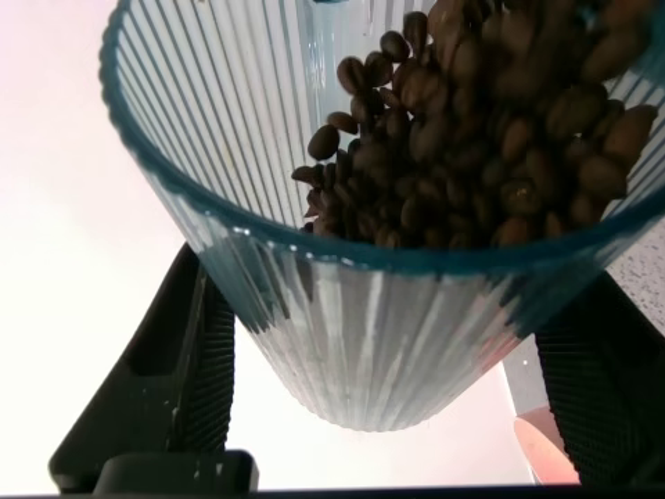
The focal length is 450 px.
- the depth at point x=538, y=462 (centimetres)?
- 46.2 cm
- I'd like to know which is nearer the camera: point x=160, y=226 or point x=496, y=420.
- point x=160, y=226
- Can you tell how much farther the camera is from point x=281, y=429 than from point x=143, y=347 (centimetres)?
- 49.6 cm
- Distance from point x=143, y=347 to point x=97, y=255 (centimetres)?
- 42.1 cm
